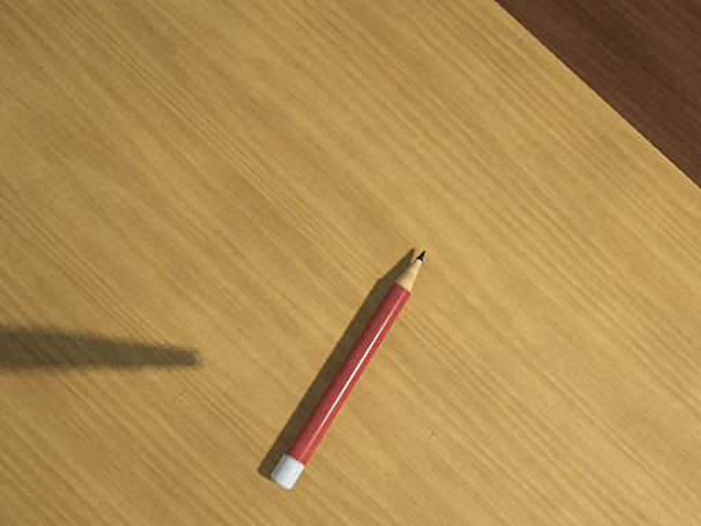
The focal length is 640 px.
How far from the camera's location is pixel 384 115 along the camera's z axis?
1.041 ft

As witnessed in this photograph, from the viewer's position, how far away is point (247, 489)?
0.278 m

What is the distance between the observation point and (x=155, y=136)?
300mm

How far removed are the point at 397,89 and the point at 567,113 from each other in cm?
9.0

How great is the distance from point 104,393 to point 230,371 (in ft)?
0.178

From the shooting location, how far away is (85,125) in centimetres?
29.6

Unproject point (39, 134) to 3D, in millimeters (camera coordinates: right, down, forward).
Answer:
(-143, -59, 293)

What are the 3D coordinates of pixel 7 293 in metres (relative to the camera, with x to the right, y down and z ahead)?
(-0.150, 0.013, 0.279)

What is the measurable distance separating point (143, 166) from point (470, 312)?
16.9 cm

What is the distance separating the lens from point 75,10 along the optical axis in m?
0.306

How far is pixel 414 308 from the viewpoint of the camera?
0.302 metres

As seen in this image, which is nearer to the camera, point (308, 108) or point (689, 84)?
point (308, 108)

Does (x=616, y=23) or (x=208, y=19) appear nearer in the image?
(x=208, y=19)

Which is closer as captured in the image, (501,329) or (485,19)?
(501,329)

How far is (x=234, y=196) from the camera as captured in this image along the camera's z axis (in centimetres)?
30.0

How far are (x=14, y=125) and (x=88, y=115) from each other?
0.033 meters

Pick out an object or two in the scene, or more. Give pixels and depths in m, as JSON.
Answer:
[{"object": "pen", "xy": [345, 378], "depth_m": 0.282}]

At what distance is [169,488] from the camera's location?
27.4cm
